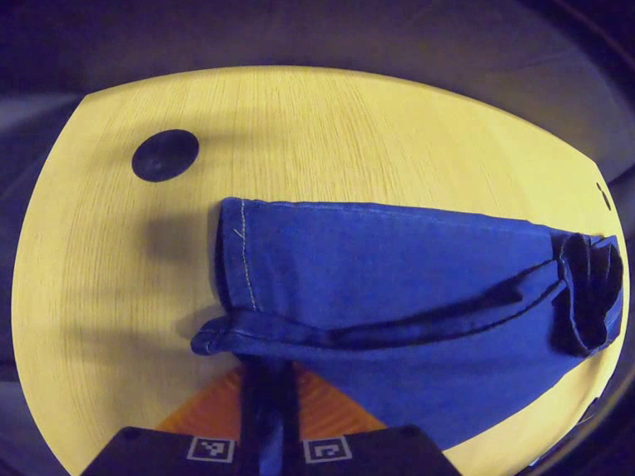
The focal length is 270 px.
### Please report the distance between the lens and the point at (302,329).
0.139m.

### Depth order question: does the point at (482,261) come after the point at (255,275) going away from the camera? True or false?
True.

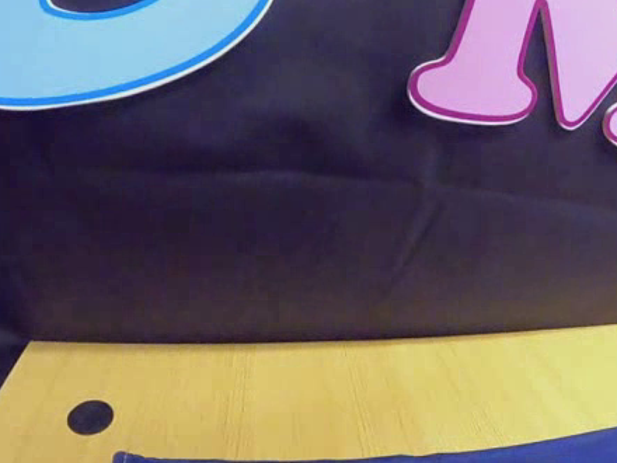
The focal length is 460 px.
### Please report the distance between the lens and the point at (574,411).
0.336m.

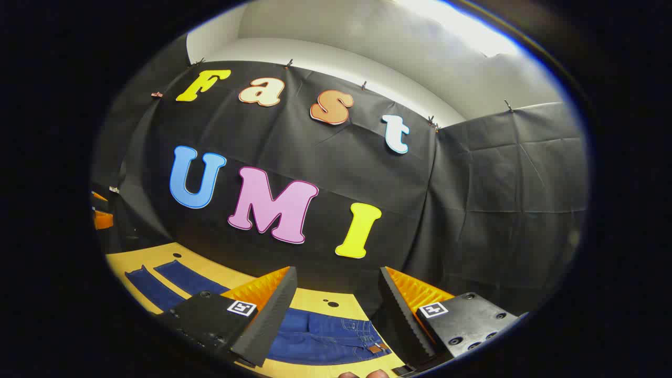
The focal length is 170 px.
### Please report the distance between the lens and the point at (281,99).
0.657m.

